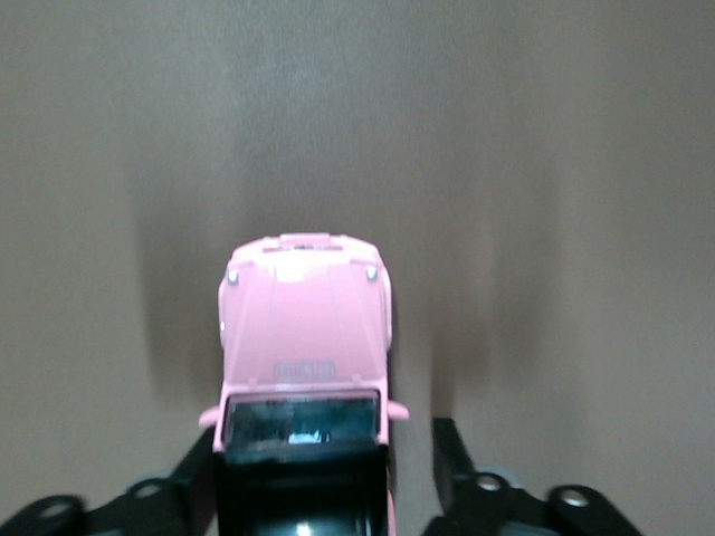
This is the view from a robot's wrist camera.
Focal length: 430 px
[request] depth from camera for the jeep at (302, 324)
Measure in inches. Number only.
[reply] 4.7
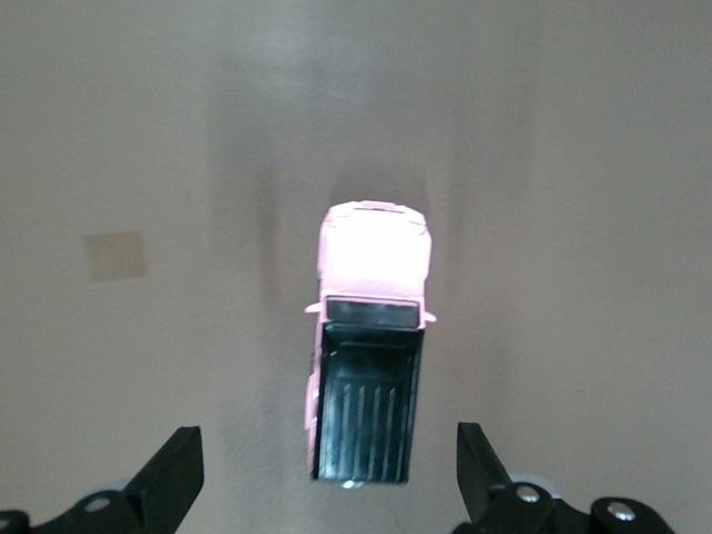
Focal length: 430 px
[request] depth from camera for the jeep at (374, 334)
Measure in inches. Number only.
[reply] 7.1
